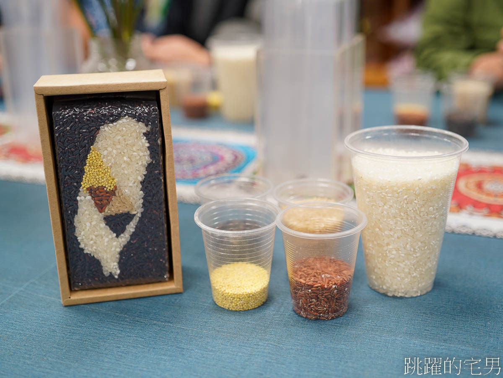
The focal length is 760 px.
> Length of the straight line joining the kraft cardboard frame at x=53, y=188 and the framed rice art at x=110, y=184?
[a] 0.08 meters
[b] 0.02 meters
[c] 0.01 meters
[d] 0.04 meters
d
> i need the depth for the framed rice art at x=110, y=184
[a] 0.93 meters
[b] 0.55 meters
b
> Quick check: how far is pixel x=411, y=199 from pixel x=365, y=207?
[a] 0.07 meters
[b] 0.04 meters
b
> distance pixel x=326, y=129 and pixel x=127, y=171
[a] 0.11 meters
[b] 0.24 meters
b
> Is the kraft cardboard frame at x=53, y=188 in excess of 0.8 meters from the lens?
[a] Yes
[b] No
b
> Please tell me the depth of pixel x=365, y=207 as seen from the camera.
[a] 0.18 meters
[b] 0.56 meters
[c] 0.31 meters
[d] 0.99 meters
b
